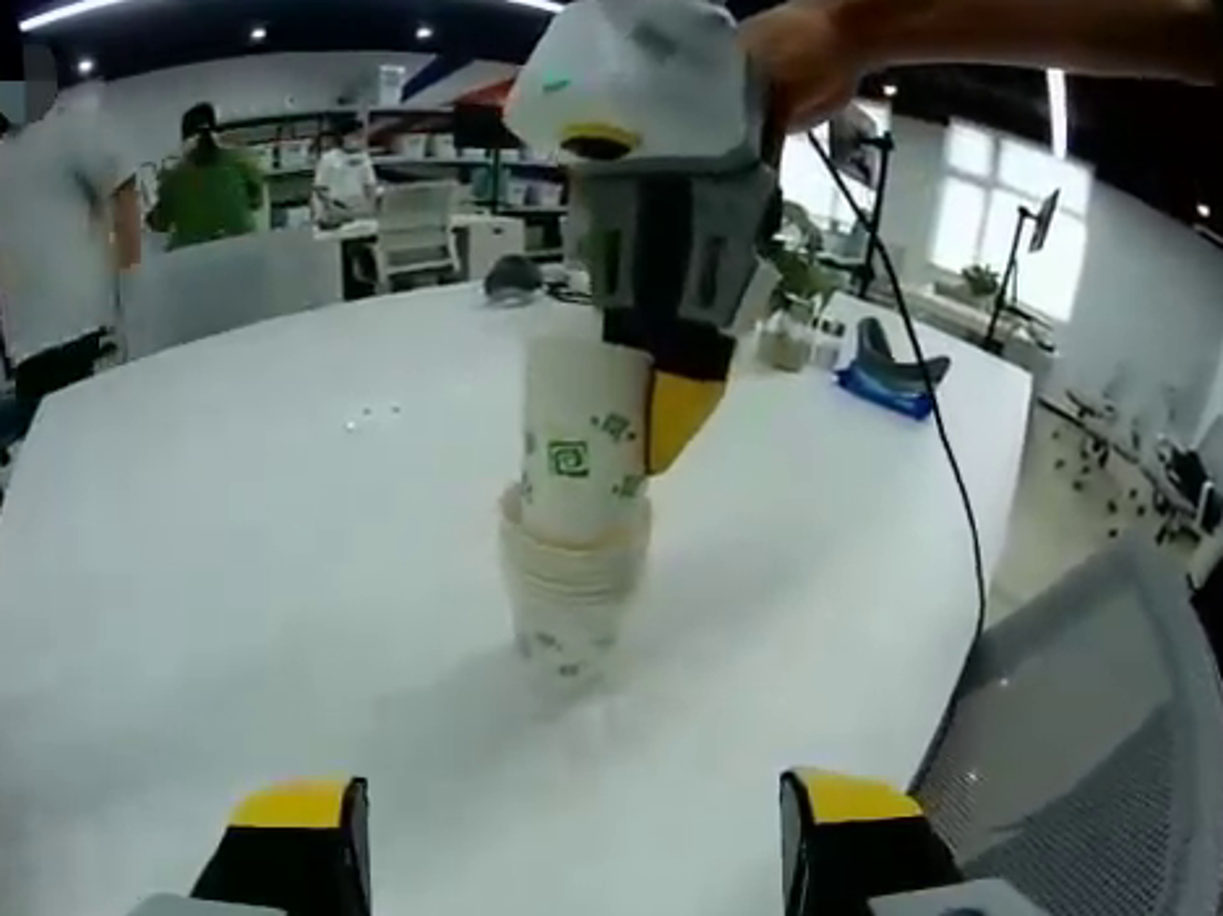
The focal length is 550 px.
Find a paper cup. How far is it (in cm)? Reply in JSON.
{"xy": [585, 387], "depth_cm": 21.9}
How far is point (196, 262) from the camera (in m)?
0.79
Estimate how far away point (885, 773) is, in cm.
26.6
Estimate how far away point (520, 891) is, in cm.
21.2
